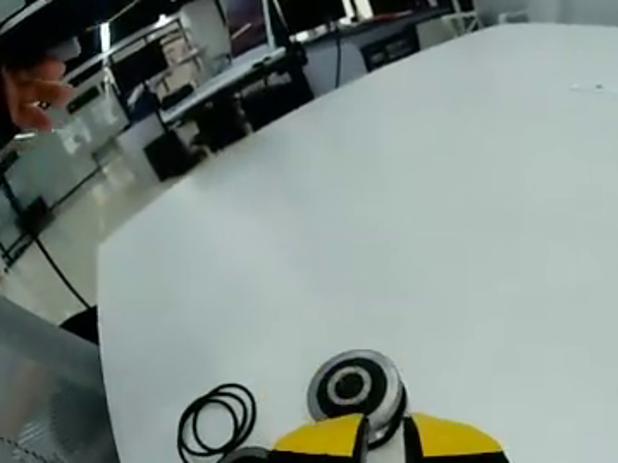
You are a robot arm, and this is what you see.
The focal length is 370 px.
Is the surface at <575, 178> set back farther from the camera than the surface at <367, 117>? True or false?
false
Range to the surface at <407, 257>?
roughly 22.0 centimetres
Looking at this photo, is the surface at <296, 143> farther from the camera than the surface at <329, 61>? True or false?
false
Does the camera see the surface at <131, 49> at a greater distance than the surface at <179, 413>? True or false?
true
